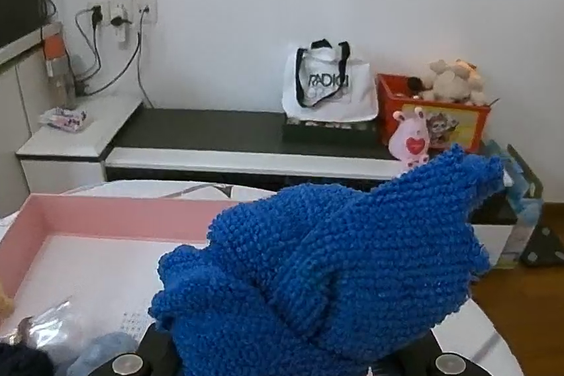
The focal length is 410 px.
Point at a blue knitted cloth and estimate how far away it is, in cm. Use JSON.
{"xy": [330, 281], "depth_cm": 7.2}
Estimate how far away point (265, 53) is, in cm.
130.8
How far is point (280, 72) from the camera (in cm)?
134.4
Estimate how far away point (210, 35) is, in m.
1.279
